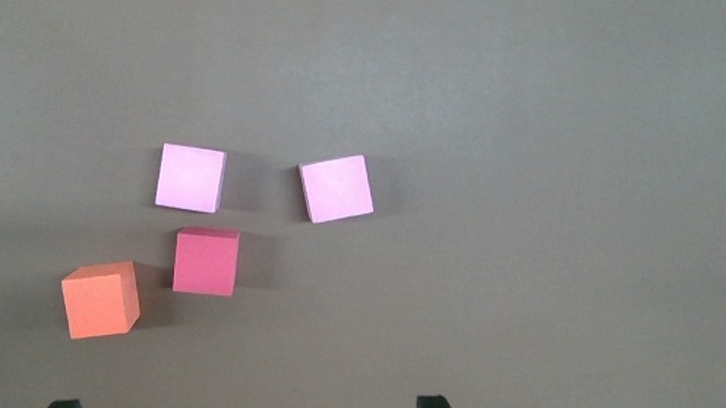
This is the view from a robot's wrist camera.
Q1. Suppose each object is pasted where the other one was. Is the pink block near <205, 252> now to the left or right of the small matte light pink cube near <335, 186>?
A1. right

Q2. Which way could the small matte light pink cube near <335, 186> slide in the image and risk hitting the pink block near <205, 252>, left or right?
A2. left

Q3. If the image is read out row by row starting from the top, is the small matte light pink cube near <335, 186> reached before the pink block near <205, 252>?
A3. yes

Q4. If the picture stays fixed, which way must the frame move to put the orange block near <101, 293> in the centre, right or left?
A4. left

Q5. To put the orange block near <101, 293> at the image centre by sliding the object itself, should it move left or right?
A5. right

